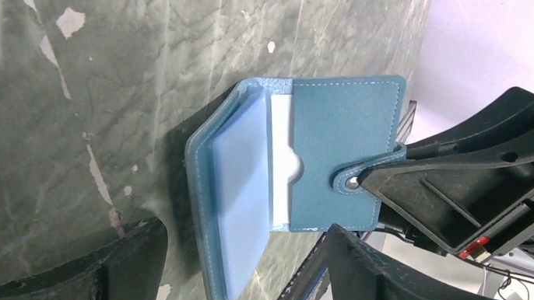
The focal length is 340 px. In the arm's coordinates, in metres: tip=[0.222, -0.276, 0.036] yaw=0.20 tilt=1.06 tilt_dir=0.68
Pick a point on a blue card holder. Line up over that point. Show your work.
Blue card holder: pixel (295, 132)
Spot straight below the gripper: (232, 223)
Offset right in the image ≈ 0.056 m
Offset up in the image ≈ 0.028 m
Image right, in the arm's axes = (cos(yaw), sin(yaw)) = (cos(0.20), sin(0.20)) = (0.980, 0.199)
Image up, in the arm's axes = (-sin(yaw), cos(yaw)) = (-0.199, 0.980)
Move = offset right × image right + offset up × image up = 0.056 × (0.980, 0.199) + 0.028 × (-0.199, 0.980) = (0.049, 0.039) m
Goal = tip + move = (0.222, -0.276) + (0.049, 0.039) = (0.271, -0.237) m
Length of the move = √(0.049² + 0.039²) = 0.063 m
Already lined up (within 0.02 m)? 0.063 ≥ 0.02, so no
